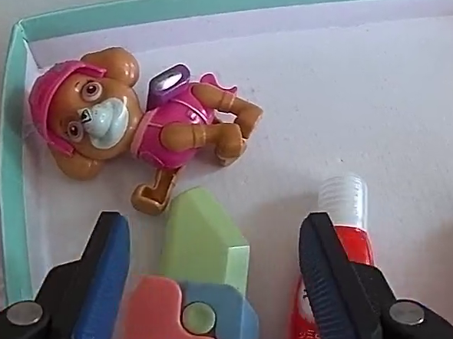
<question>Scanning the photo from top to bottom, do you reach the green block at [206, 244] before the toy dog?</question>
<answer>No</answer>
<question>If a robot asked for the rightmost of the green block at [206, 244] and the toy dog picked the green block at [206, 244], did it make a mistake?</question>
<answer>No</answer>
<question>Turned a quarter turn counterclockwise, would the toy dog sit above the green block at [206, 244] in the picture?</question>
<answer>No</answer>
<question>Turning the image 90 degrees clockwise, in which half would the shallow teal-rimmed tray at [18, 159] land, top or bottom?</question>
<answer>Top</answer>
